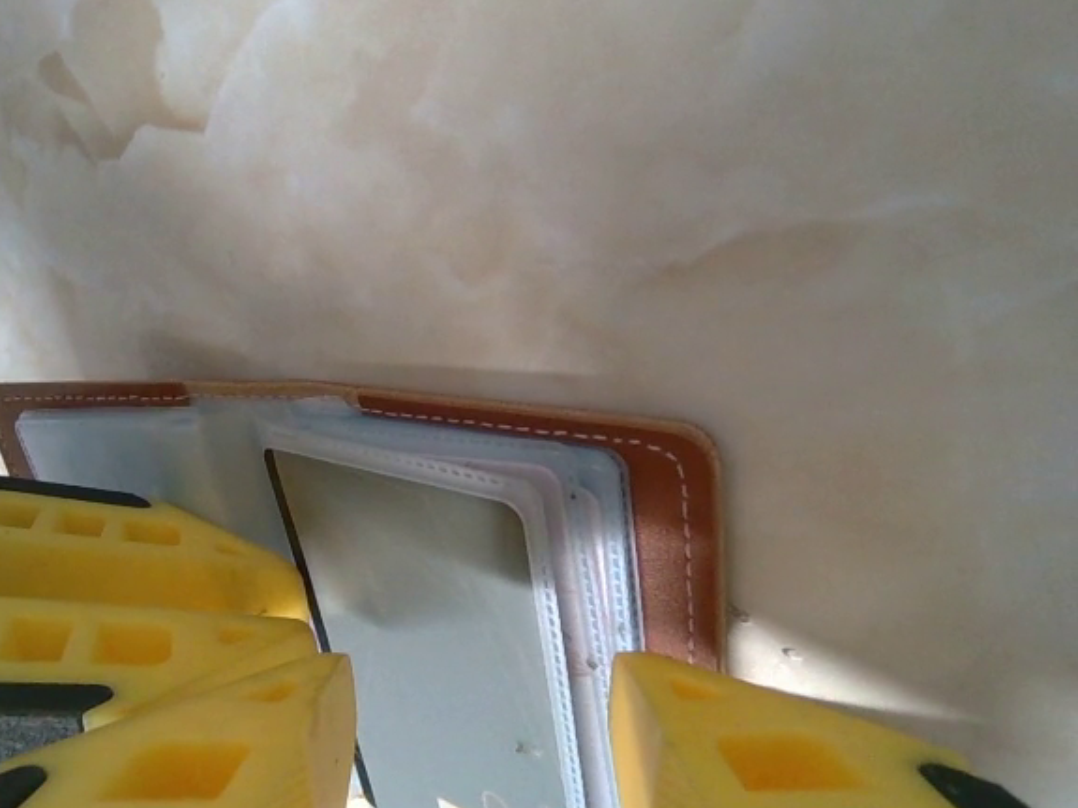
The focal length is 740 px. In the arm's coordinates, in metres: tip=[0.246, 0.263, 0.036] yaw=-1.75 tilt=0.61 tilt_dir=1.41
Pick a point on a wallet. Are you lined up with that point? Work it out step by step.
Wallet: pixel (484, 550)
Going straight down, the gripper lands at: (544, 617)
Offset right in the picture ≈ -0.010 m
Offset up in the picture ≈ 0.008 m
Picture right, in the arm's axes = (cos(yaw), sin(yaw)) = (cos(-1.75), sin(-1.75)) = (-0.178, -0.984)
Picture up, in the arm's axes = (-sin(yaw), cos(yaw)) = (0.984, -0.178)
Move = offset right · picture right + offset up · picture up = -0.010 · (-0.178, -0.984) + 0.008 · (0.984, -0.178) = (0.010, 0.008) m
Goal = tip + move = (0.246, 0.263) + (0.010, 0.008) = (0.256, 0.271) m
Length of the move = √(0.010² + 0.008²) = 0.013 m
Lined up (within 0.02 m)? 0.013 < 0.02, so yes
